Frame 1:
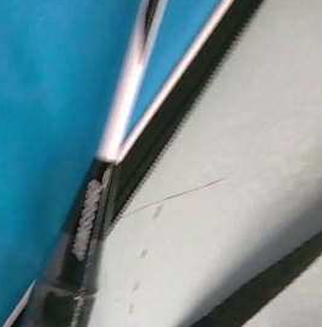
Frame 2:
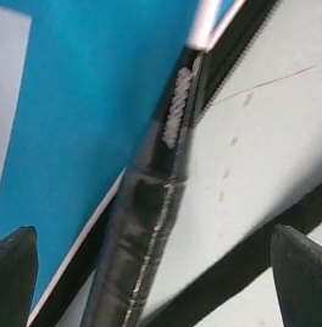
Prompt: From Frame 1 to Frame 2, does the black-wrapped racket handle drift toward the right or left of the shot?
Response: right

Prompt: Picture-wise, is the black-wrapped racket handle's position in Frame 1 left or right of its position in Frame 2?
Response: left

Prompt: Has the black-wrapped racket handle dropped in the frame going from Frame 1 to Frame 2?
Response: no

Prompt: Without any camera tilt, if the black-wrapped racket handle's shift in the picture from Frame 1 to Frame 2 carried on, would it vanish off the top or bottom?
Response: top

